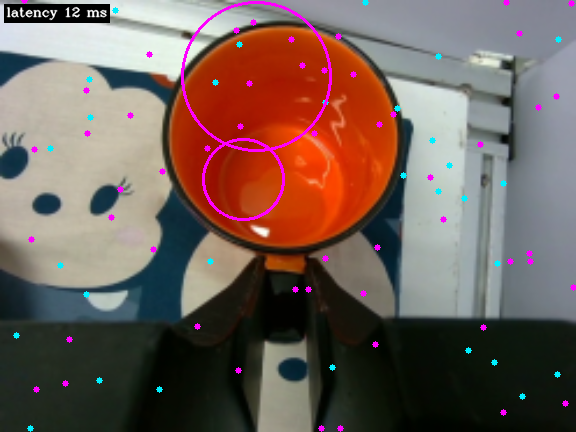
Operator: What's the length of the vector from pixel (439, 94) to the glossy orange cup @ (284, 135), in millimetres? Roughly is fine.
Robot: 134 mm
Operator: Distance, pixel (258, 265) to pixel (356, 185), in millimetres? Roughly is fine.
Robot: 54 mm
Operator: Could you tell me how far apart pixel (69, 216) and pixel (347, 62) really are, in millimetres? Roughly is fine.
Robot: 167 mm
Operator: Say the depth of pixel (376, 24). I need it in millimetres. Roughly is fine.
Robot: 243 mm
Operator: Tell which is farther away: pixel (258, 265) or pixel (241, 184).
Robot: pixel (241, 184)
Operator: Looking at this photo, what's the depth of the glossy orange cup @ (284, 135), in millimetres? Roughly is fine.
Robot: 164 mm
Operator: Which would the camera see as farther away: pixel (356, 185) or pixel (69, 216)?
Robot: pixel (69, 216)
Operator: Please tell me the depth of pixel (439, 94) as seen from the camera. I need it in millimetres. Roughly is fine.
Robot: 236 mm
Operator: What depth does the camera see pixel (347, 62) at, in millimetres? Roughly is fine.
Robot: 130 mm
